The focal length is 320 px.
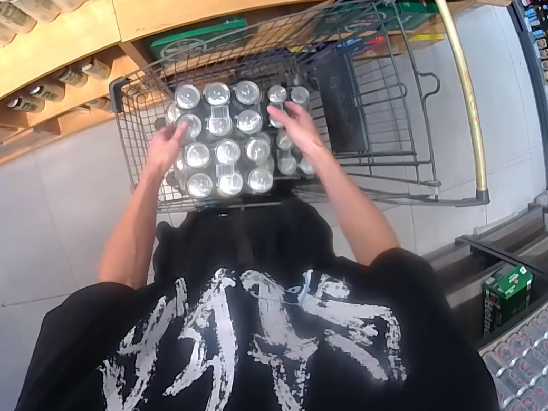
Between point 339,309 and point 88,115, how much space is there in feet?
4.167

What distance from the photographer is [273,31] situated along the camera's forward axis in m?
0.691

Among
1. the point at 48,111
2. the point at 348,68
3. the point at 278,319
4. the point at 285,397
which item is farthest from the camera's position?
the point at 48,111

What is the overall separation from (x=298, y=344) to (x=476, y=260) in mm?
1627

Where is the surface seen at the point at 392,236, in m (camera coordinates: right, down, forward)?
(0.184, 0.047, 0.476)

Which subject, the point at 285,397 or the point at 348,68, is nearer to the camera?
the point at 285,397

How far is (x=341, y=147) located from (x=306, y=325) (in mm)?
608

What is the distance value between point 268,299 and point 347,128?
58.2 cm

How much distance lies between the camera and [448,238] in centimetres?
153.4

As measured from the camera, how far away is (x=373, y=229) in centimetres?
47.2

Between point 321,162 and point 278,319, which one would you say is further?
point 321,162

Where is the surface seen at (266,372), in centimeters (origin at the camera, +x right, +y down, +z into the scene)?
(-0.2, 14.0, 24.8)

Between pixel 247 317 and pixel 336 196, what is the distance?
274 millimetres

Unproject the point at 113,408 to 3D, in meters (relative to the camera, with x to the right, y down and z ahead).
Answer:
(-0.124, 0.169, 0.204)

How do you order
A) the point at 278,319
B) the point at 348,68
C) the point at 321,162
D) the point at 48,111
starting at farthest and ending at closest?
the point at 48,111, the point at 348,68, the point at 321,162, the point at 278,319

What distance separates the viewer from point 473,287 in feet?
3.795

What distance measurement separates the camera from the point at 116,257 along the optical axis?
0.406m

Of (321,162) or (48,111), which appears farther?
(48,111)

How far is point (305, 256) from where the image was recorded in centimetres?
50.3

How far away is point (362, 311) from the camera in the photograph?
0.325 m

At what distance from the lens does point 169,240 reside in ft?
1.912

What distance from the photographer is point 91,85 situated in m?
0.865

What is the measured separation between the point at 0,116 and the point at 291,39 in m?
0.902
